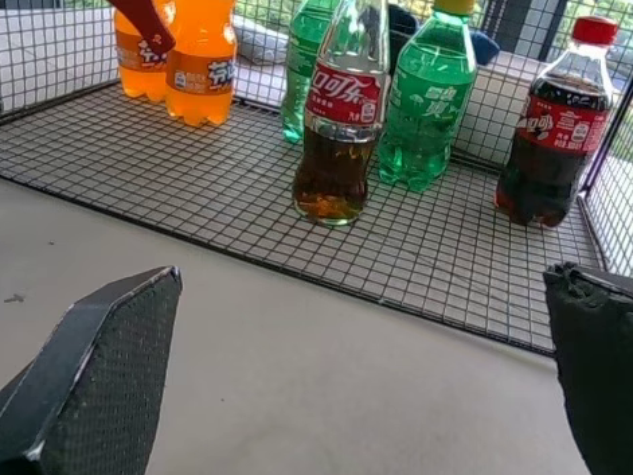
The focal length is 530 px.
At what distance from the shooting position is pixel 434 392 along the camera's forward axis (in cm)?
25.8

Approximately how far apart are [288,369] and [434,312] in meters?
0.10

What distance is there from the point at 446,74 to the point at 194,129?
224 millimetres

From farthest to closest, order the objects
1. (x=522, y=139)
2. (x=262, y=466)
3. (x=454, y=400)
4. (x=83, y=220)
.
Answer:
(x=522, y=139) > (x=83, y=220) > (x=454, y=400) > (x=262, y=466)

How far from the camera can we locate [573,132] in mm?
379

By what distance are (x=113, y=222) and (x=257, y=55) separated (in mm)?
399

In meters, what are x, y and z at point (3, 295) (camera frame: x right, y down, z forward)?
(-0.158, 0.029, 0.264)

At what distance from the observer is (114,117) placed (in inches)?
18.42

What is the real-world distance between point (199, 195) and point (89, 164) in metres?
0.09

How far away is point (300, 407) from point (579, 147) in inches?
11.14

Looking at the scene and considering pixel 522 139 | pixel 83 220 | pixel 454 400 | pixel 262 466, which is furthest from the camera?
pixel 522 139

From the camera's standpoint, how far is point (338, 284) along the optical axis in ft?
1.04

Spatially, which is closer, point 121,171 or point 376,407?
point 376,407

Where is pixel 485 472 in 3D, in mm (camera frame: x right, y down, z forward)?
(72, 99, 224)

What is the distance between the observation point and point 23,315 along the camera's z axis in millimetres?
255

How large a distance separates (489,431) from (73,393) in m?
0.22

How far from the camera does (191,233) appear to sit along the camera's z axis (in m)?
0.33

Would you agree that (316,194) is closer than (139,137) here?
Yes

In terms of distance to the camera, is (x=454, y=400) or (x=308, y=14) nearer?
(x=454, y=400)

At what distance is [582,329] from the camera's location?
3.40 inches

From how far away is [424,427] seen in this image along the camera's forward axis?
240 mm

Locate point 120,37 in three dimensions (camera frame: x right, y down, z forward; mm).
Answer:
(-181, -185, 480)

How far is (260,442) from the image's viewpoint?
21.8 cm
